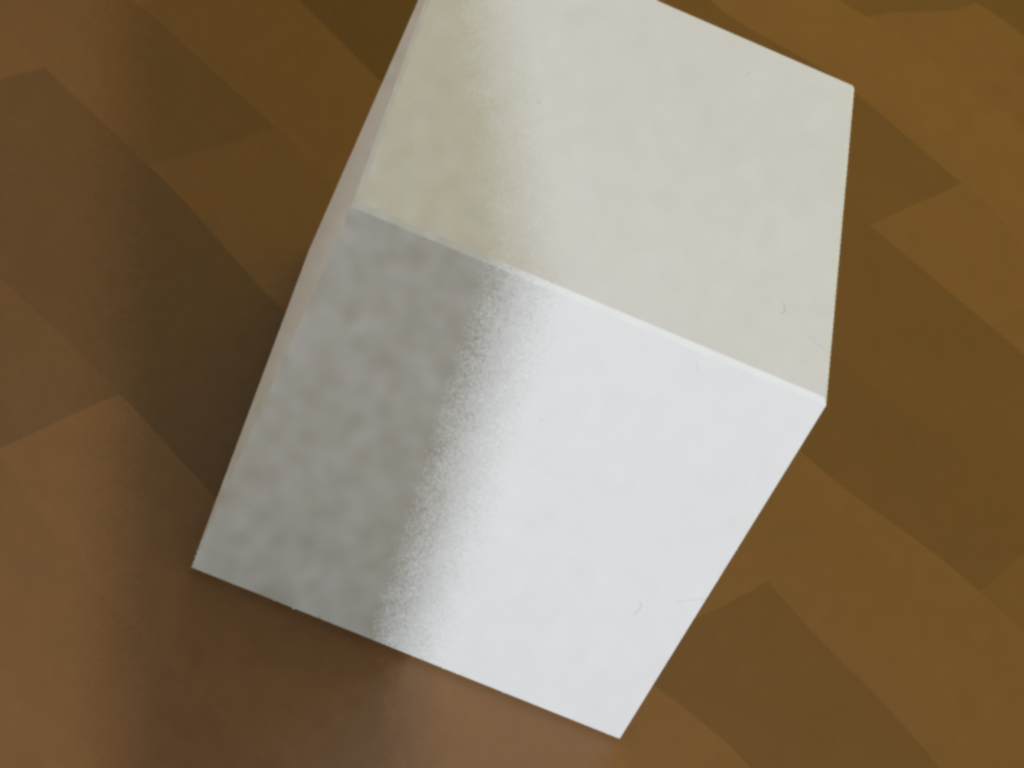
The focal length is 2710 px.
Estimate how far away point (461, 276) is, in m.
0.44
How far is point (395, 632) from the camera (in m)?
0.49
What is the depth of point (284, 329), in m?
0.51
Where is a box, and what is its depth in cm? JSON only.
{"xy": [546, 346], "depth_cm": 44.5}
